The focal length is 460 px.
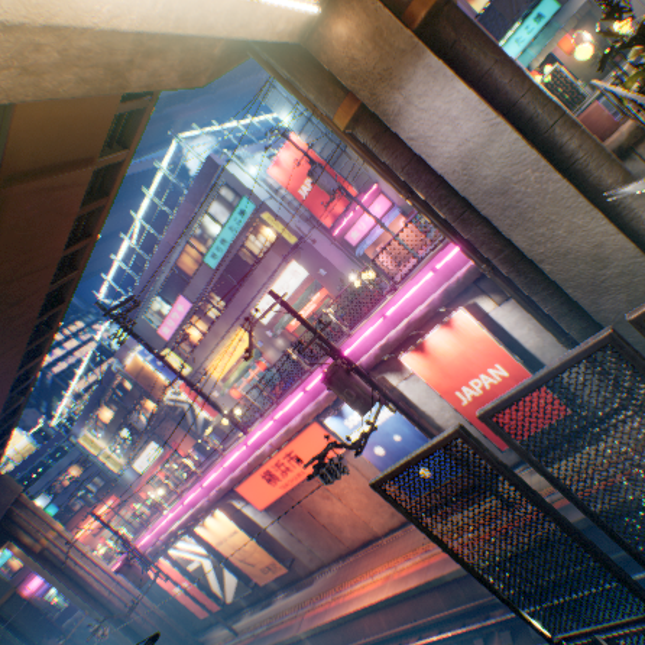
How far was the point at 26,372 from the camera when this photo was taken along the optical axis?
801 inches

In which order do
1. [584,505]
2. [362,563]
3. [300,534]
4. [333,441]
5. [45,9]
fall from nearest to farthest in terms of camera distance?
[584,505] < [45,9] < [333,441] < [362,563] < [300,534]

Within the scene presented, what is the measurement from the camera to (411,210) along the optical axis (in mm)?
25345

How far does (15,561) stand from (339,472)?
58.0 m

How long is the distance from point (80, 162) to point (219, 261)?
20.9 m

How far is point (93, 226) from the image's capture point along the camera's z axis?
48.9 feet

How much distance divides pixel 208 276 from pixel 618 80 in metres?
26.3

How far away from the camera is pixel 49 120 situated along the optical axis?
753 cm

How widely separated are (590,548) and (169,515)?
1002 inches

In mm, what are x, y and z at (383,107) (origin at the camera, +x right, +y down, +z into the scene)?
(1254, -4297, 8960)

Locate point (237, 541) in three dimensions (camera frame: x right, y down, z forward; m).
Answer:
(-3.89, 10.28, 22.69)

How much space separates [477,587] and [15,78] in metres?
16.5

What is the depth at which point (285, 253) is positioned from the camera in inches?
1092

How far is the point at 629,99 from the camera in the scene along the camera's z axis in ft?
19.3

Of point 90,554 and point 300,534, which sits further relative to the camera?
point 90,554

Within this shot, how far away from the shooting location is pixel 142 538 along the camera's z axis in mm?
28390

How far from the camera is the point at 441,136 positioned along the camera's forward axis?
8.80 meters

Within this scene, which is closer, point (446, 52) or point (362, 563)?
point (446, 52)

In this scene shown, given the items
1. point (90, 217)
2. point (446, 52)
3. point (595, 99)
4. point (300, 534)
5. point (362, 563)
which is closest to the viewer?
point (446, 52)

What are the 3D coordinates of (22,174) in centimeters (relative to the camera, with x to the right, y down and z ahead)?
(-503, -253, 799)

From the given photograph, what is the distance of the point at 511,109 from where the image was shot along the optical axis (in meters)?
8.44

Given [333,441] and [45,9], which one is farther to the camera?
[333,441]

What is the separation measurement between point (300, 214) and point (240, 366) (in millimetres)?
12232
